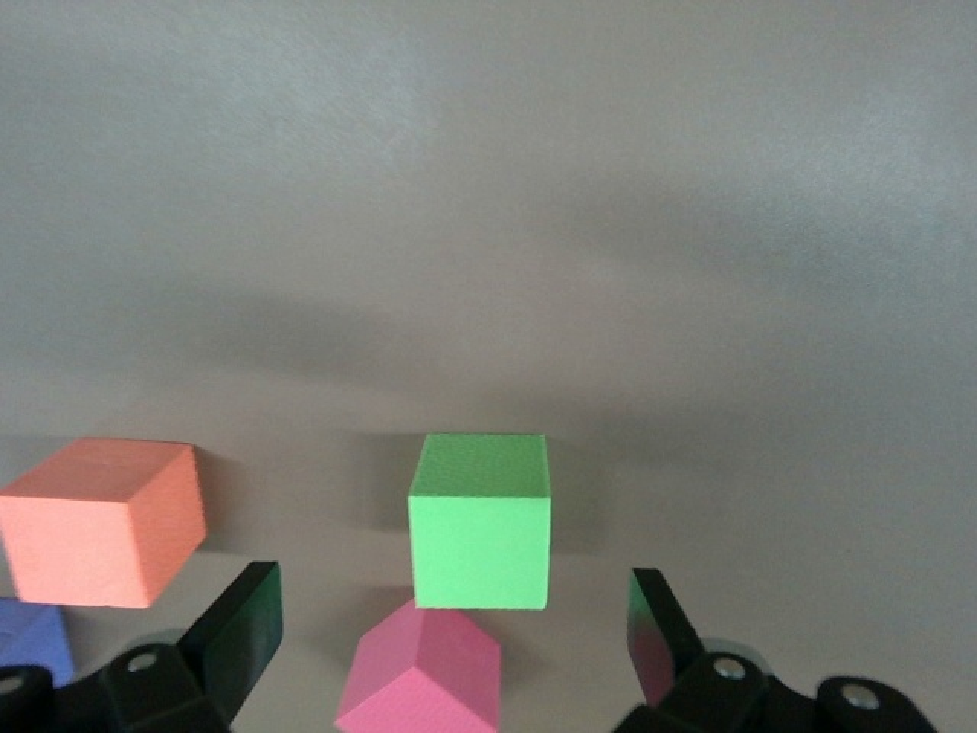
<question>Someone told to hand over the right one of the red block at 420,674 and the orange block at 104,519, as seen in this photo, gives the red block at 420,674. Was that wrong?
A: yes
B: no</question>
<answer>B</answer>
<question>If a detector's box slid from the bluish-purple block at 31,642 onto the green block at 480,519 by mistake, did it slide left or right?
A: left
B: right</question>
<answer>B</answer>
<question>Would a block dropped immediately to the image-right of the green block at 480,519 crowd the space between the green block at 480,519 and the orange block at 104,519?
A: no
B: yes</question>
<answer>A</answer>
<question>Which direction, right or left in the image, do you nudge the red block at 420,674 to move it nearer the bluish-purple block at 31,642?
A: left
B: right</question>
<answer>A</answer>
